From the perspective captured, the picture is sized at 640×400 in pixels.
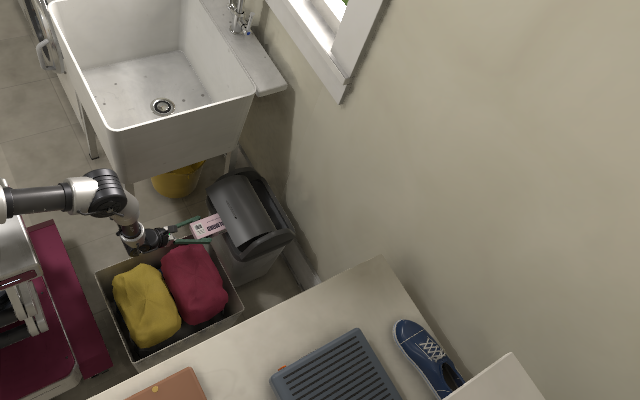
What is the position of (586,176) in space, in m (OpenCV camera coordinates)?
(0.498, -0.044, 0.958)

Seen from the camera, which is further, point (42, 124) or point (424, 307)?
point (42, 124)

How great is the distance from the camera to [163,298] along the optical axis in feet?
5.889

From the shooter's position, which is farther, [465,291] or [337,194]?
[337,194]

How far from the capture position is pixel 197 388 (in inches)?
45.02

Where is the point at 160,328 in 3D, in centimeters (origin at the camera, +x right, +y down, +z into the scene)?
(-54.3, 43.7, 174.4)

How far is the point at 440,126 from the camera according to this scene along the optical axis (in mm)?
1237

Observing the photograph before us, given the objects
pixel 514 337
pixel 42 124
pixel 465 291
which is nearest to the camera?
pixel 514 337

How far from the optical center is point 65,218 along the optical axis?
7.181ft

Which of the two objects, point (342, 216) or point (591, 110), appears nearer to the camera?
point (591, 110)

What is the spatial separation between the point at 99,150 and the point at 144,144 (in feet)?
3.048

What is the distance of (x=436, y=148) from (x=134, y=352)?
1.432m

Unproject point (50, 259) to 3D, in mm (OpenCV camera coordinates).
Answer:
(-993, 219, 1889)

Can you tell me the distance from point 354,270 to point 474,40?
67.3cm

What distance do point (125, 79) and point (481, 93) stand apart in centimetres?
140.3

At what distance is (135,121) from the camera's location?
1871 millimetres

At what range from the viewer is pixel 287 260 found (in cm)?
233.3

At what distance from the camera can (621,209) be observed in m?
0.922

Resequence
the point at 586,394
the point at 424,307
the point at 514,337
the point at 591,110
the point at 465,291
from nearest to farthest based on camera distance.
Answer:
the point at 591,110 < the point at 586,394 < the point at 514,337 < the point at 465,291 < the point at 424,307

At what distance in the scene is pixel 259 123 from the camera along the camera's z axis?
212.3cm

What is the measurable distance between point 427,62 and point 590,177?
0.450 m

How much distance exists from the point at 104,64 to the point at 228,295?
1.002m

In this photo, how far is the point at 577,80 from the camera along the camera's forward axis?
0.908m
